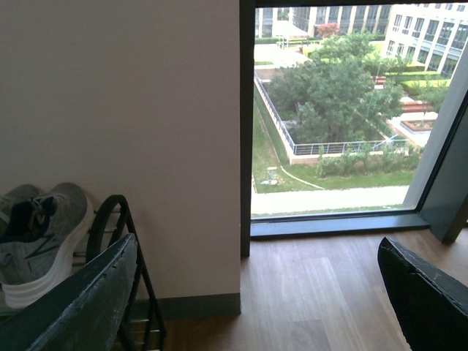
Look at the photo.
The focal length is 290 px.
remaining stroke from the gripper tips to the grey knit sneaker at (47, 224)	27 centimeters.
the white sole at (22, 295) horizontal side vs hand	Left.
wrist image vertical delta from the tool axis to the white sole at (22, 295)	Down by 27 centimeters.
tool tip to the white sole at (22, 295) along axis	19 centimeters.
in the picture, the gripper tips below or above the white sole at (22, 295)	Above.
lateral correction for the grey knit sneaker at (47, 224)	Left.
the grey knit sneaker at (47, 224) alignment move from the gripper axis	Left by 29 centimeters and down by 21 centimeters.
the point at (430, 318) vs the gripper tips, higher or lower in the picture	Lower.
